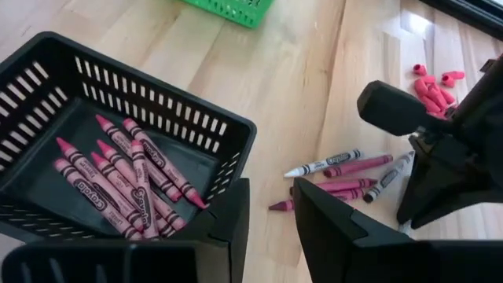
If the gripper moved sideways into the silvery-grey crayon at (x=343, y=157), which side of the gripper, right or left, would trail behind the contact, as the camera sees it?
left
After mirroring the image left-to-right, is the black basket at (x=65, y=83) on the right or left side?
right
Moving the black basket at (x=65, y=83) which way, right or left, would make it more off-centre in the picture?
left
Suppose someone nudged the pinkish-red crayon at (x=75, y=157) farther from the gripper. In the camera's view, would it shift right or left?
left
If the silvery-grey crayon at (x=343, y=157) switched sides relative to the gripper, would it end up on the camera's right?
no
